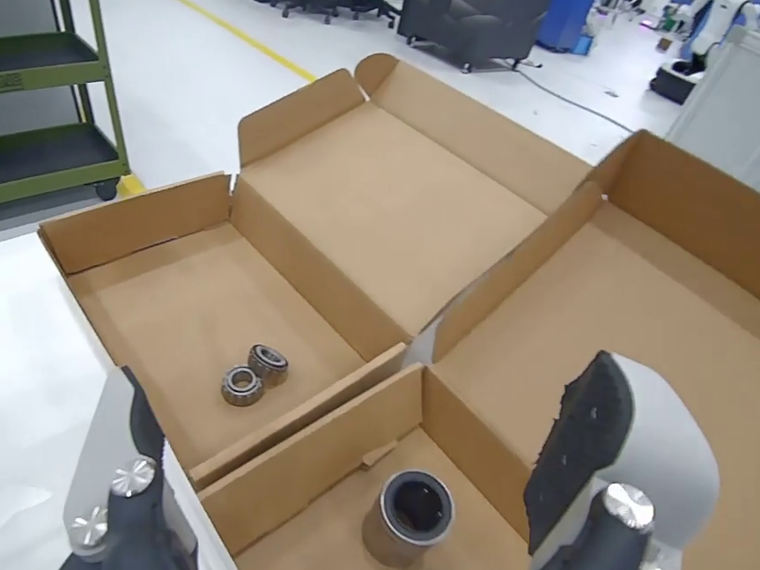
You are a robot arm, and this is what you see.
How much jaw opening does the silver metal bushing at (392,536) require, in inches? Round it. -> around 2 inches
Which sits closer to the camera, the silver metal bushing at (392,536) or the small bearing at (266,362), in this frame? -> the silver metal bushing
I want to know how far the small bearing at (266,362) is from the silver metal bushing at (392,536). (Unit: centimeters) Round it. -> around 19 centimeters
